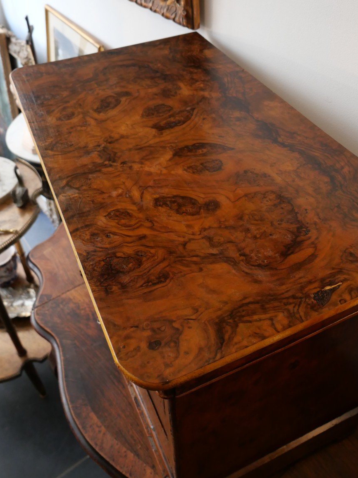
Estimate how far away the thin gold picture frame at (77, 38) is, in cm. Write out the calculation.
Endpoints: (46, 46), (104, 46)
Actual size ≈ 21.5 cm
Size in the image = 104 − 46 = 58 px
Focal length ≈ 440 px
Distance = focal length × actual size / size in the image = 440 × 21.5 / 58 = 163.1 cm
